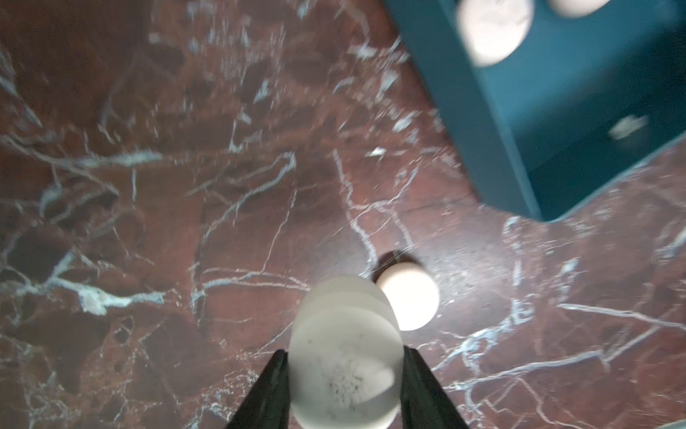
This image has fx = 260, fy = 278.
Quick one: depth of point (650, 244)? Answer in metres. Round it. Roughly 0.21 metres from the viewpoint.
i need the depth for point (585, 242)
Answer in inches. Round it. Depth: 8 inches.
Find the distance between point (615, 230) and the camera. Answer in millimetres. It's about 211 millimetres away.
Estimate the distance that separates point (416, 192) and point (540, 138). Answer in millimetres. That's roughly 102 millimetres.
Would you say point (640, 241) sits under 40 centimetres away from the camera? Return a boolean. True
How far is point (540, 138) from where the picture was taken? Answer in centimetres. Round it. Point (540, 138) sits about 20 centimetres away.
